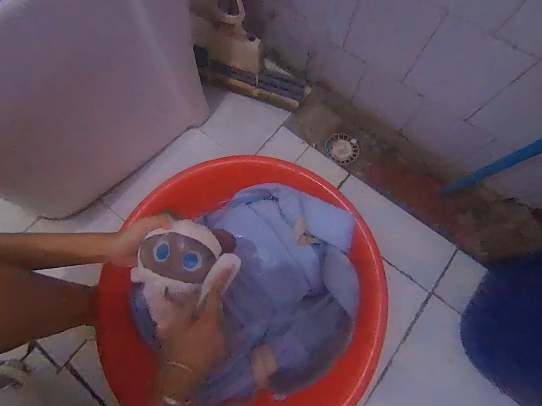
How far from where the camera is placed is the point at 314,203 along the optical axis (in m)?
0.485

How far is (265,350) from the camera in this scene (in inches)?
18.47

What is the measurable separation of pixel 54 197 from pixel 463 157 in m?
0.943

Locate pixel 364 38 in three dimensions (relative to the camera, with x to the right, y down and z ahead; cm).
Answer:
(20.2, -35.5, 54.3)

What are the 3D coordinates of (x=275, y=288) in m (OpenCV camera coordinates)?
(0.009, 0.173, 0.509)

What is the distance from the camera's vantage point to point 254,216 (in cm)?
55.9

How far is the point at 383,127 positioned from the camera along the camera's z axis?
68.3 centimetres

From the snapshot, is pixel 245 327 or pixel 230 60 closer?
pixel 245 327

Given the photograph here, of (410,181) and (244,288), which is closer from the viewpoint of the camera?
(244,288)

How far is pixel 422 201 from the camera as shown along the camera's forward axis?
0.687 m

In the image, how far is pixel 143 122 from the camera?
561 millimetres

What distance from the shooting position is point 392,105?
2.080 ft

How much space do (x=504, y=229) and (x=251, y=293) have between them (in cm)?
59.6

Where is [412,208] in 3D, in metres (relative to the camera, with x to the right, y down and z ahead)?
(0.393, 0.015, 0.701)

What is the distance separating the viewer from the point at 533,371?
52.5 centimetres

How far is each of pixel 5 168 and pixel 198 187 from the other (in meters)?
0.349

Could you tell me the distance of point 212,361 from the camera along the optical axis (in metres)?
0.460

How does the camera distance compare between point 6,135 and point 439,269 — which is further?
point 439,269

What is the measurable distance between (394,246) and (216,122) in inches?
22.74

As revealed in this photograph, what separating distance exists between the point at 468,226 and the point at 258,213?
52.2cm

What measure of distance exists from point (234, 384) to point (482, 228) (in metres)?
0.650
